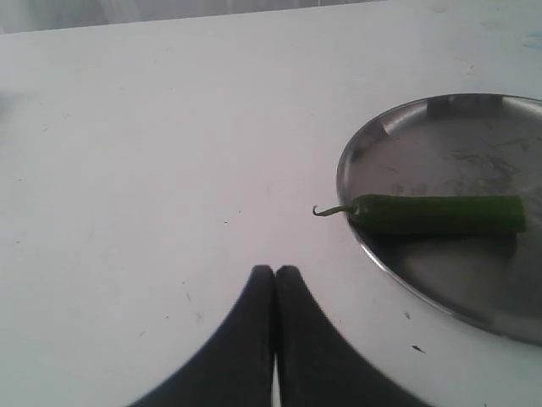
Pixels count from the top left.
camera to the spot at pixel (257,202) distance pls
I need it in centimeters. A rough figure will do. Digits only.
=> 33
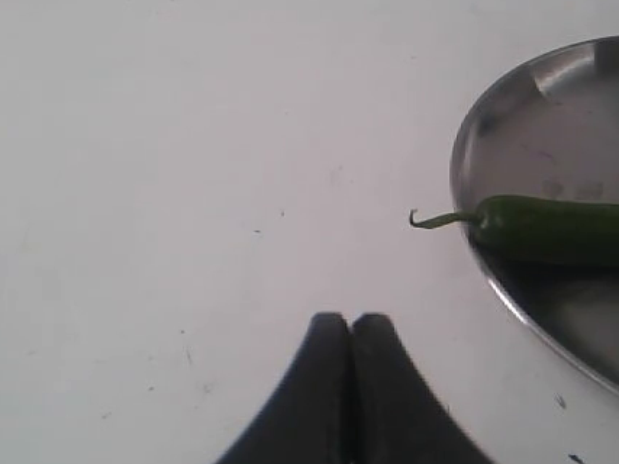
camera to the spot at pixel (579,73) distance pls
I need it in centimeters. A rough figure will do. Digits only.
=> 38
